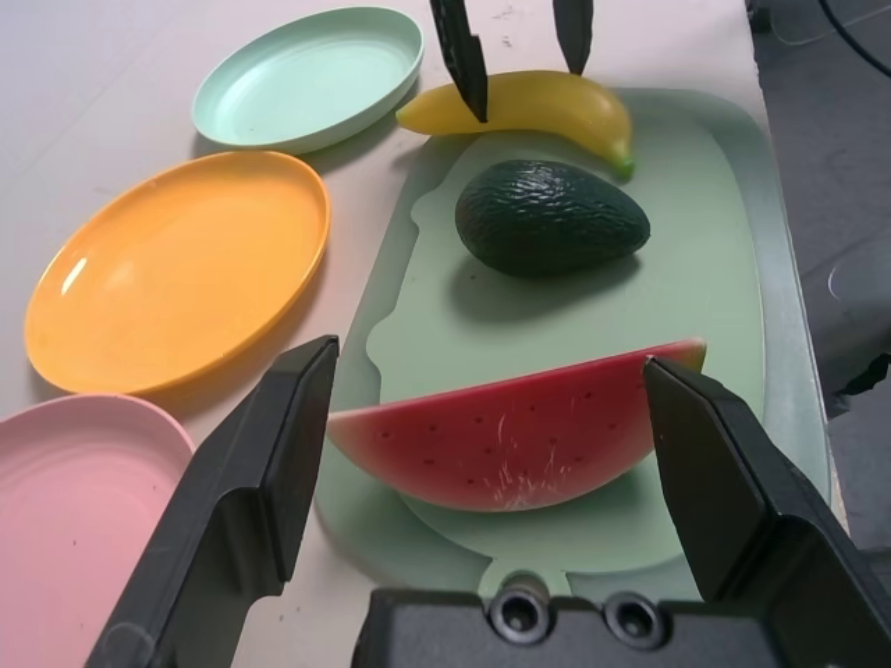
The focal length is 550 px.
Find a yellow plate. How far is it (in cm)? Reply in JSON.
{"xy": [187, 267], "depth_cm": 34.4}
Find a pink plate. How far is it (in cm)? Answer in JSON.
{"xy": [93, 465], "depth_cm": 26.1}
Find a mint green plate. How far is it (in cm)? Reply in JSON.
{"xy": [320, 77], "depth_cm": 45.0}
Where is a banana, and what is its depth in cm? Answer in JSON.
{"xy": [558, 103], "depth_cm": 31.2}
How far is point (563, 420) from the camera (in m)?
0.17
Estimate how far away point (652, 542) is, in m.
0.19
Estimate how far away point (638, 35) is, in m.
0.39
